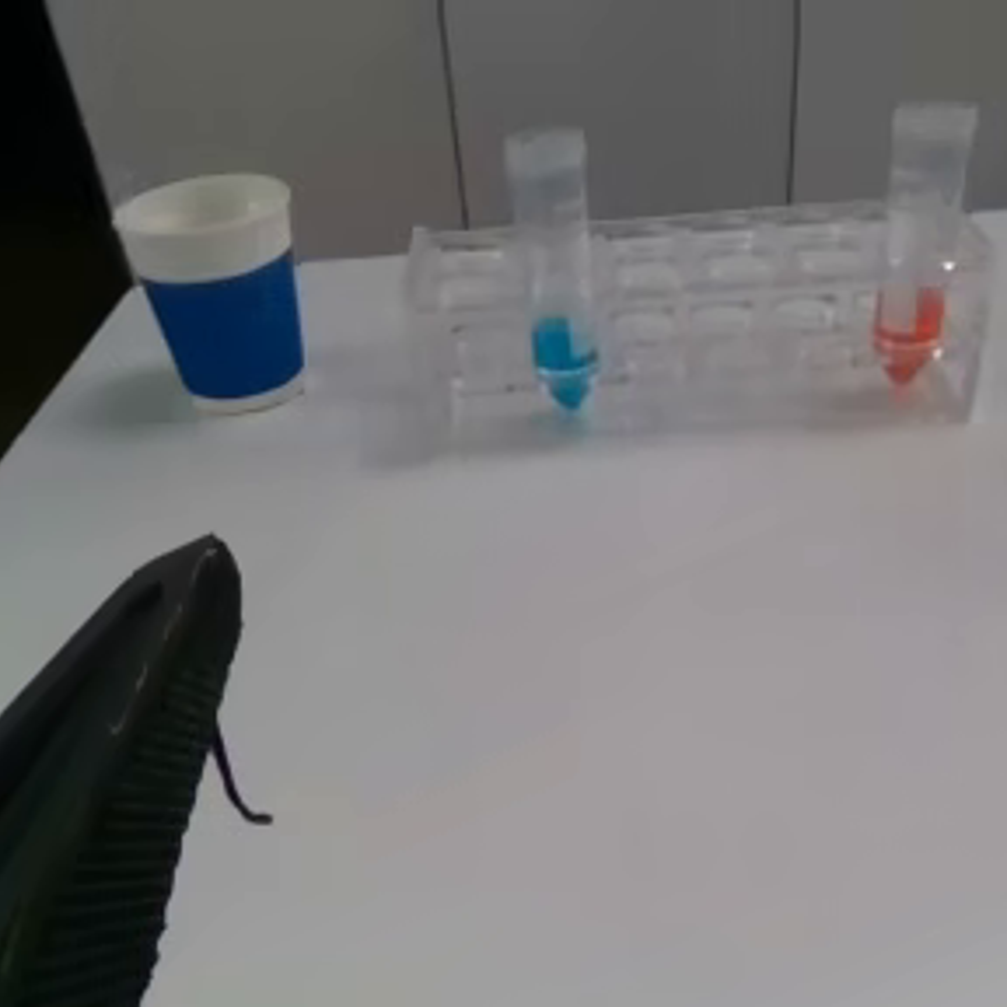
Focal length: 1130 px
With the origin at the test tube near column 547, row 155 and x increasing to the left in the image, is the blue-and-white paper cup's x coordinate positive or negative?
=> Positive
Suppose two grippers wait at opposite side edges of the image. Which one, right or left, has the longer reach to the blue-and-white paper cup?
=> Right
